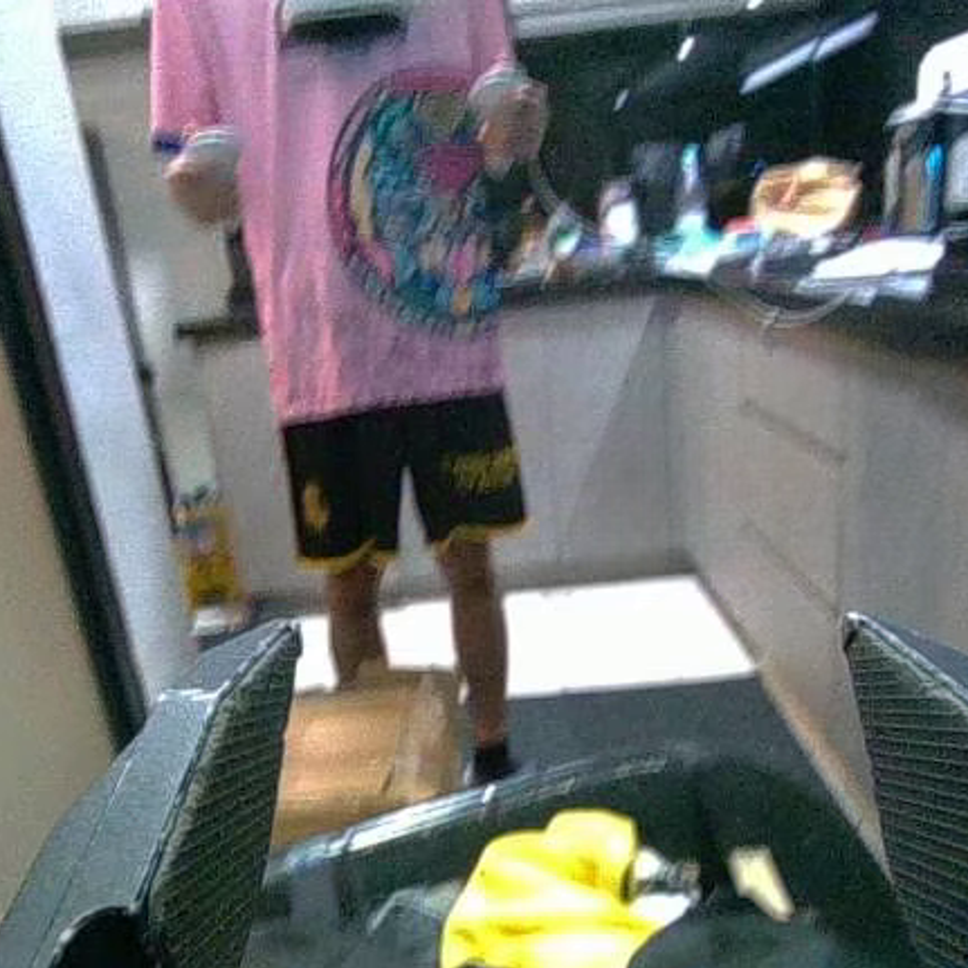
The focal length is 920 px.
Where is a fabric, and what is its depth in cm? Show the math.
Pixel: (367, 201)
Endpoints: (331, 46), (331, 416)
Apparent span = 416 − 46 = 370 px
Actual span ≈ 46.8 cm
Depth = focal length × actual span / apparent span = 920 × 46.8 / 370 = 116.4 cm
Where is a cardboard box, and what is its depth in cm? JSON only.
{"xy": [371, 751], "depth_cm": 99.5}
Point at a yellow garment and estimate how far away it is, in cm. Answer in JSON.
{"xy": [542, 915], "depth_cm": 32.7}
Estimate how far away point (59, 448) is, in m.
0.993
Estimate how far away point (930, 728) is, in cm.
9.1
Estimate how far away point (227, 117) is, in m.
1.208
